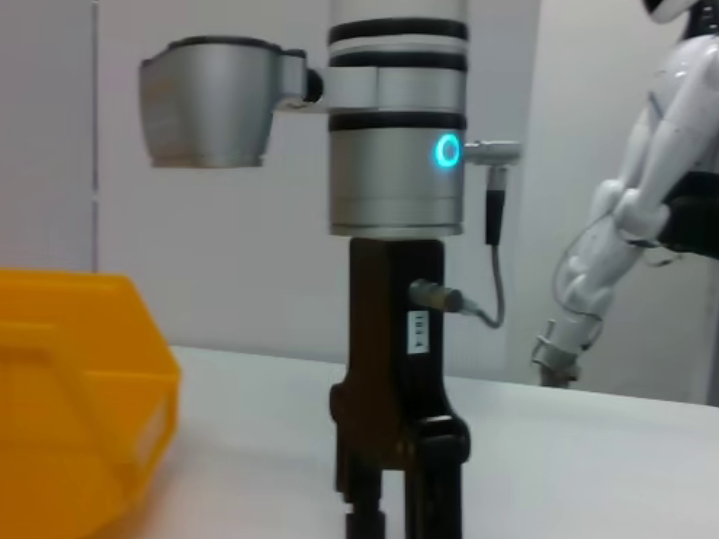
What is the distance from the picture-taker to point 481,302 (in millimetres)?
811

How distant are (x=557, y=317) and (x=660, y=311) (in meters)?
0.546

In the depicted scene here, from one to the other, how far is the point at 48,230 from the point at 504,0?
0.469m

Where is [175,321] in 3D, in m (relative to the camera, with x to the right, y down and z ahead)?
(-0.180, 0.051, 0.858)

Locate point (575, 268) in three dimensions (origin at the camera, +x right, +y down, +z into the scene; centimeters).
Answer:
(47.8, -0.3, 197.7)

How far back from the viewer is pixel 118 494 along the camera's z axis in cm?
42.5

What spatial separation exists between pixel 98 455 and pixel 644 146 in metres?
1.866

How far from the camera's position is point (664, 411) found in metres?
0.735

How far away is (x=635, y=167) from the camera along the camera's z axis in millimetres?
2084

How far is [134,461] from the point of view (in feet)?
1.401

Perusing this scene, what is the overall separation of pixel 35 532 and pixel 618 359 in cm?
222.3

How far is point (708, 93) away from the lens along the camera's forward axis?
1.811m

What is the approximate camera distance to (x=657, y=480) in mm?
587

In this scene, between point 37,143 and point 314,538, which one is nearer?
point 314,538

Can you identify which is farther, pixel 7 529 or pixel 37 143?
pixel 37 143

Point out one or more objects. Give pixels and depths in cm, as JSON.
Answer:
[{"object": "table", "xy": [636, 532], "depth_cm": 50.7}]

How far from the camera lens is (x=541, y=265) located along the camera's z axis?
253.9 centimetres

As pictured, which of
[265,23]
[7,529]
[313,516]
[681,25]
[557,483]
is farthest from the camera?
[681,25]
